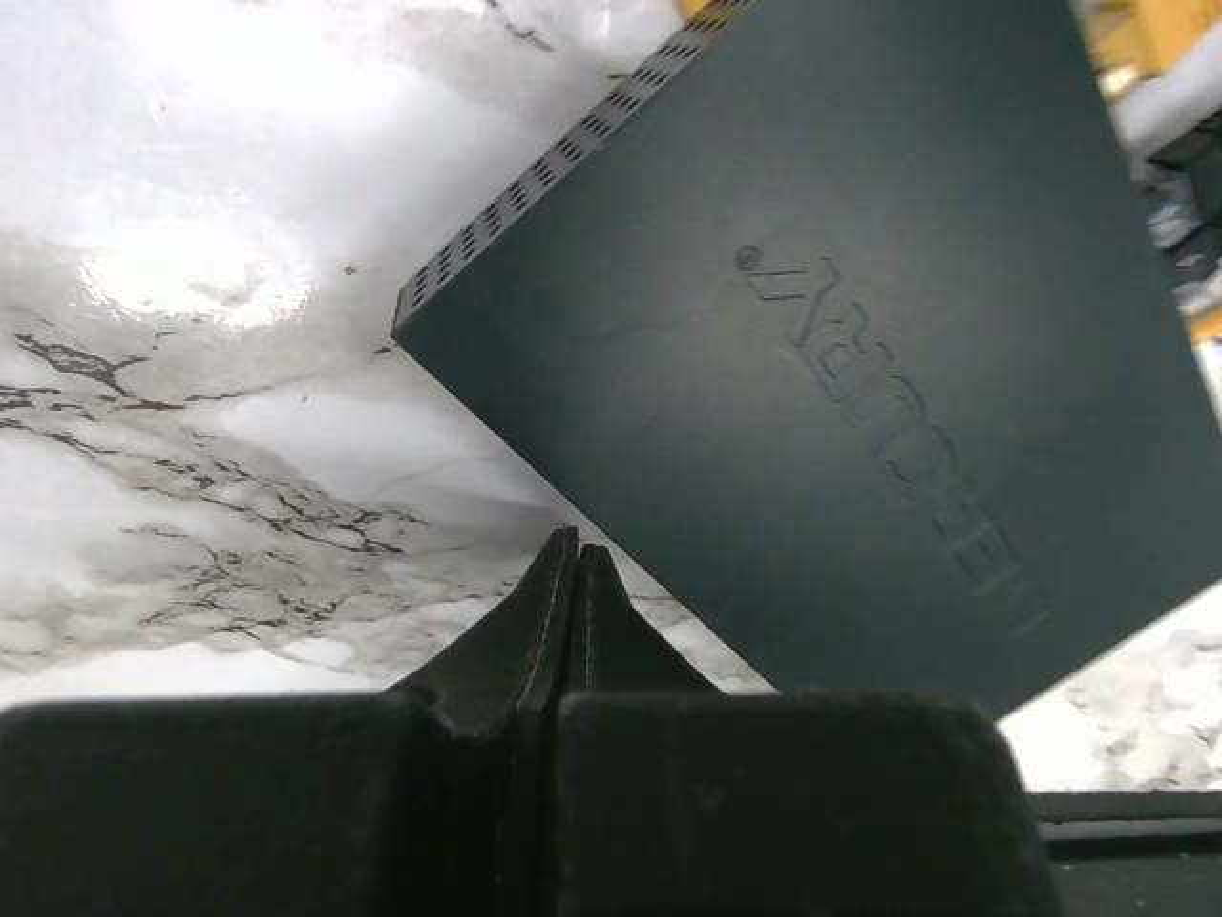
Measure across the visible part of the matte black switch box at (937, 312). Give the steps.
Actual size ≈ 9.6 cm
Edges: (657, 574), (1115, 147)
Size in the image = sqrt((1115 - 657)^2 + (574 - 147)^2) = 626 px
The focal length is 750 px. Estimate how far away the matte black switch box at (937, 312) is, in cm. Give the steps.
Depth = focal length * actual size / size in the image = 750 * 9.6 / 626 = 11.5 cm
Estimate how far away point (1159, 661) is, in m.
0.223
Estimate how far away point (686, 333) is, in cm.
11.1
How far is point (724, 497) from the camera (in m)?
0.127
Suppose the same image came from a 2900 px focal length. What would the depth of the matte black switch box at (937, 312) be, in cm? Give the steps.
Depth = focal length * actual size / size in the image = 2900 * 9.6 / 626 = 44.5 cm
